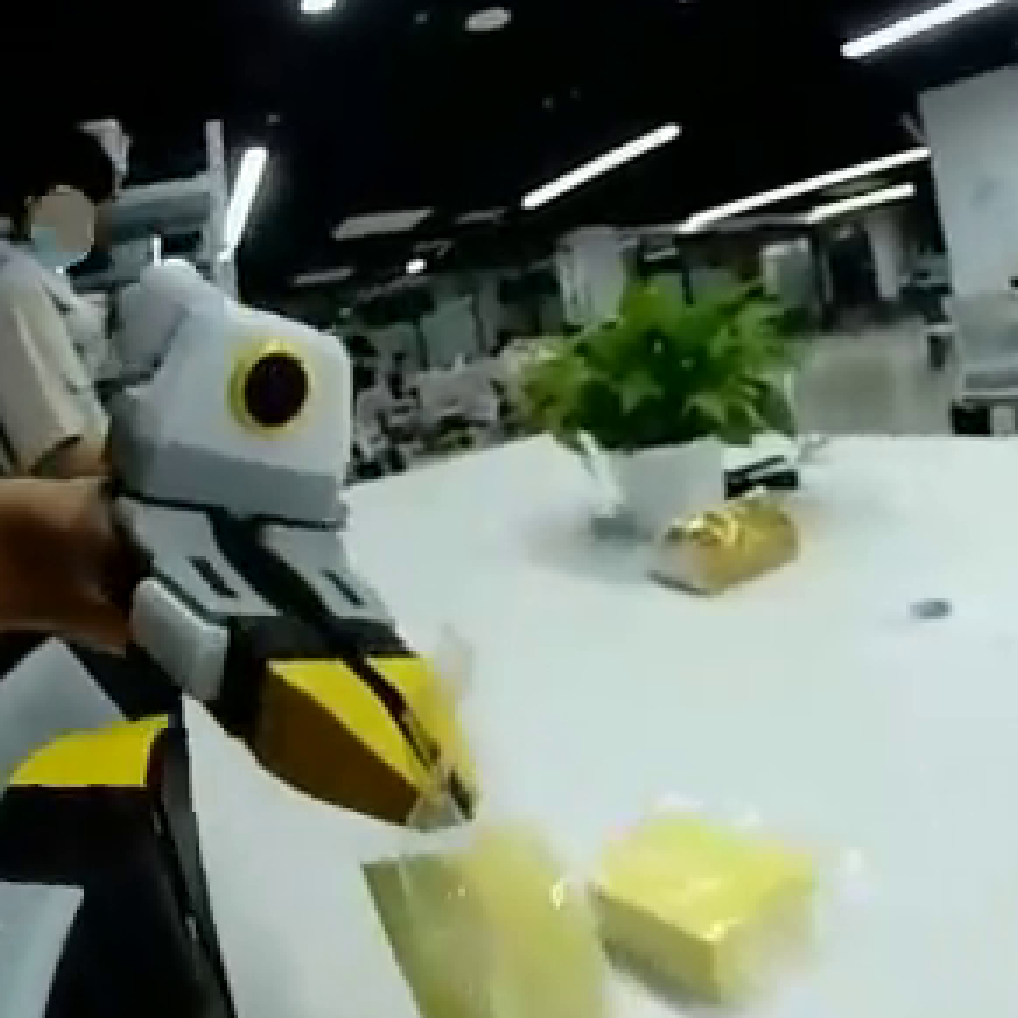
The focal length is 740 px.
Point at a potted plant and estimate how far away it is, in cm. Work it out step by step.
Location: (673, 383)
Endpoints: (606, 453), (764, 299)
Size in pixels = √((764 − 606)² + (453 − 299)²) = 221 px
True size ≈ 30.7 cm
Depth = focal length × true size ÷ size in pixels = 740 × 30.7 ÷ 221 = 102.8 cm
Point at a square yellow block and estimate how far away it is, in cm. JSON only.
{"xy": [704, 907], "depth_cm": 28.1}
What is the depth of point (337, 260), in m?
5.530
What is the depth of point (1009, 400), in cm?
323.1
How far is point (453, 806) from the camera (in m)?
0.137
